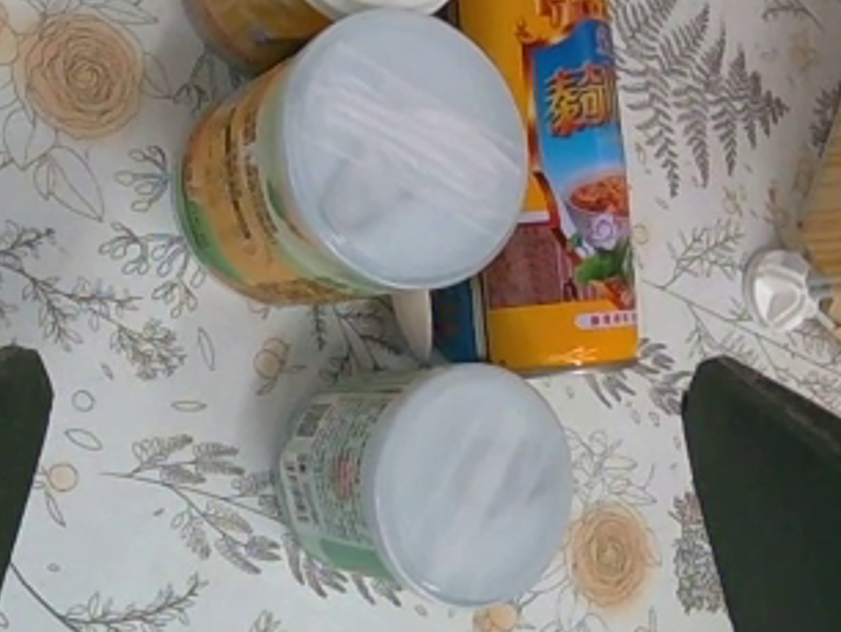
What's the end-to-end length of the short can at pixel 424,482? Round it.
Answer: 9 centimeters
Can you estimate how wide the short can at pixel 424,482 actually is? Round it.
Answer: 6 centimeters
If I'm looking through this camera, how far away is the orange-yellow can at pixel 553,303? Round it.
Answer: 33 centimeters
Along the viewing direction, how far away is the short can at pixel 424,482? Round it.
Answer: 29 centimeters
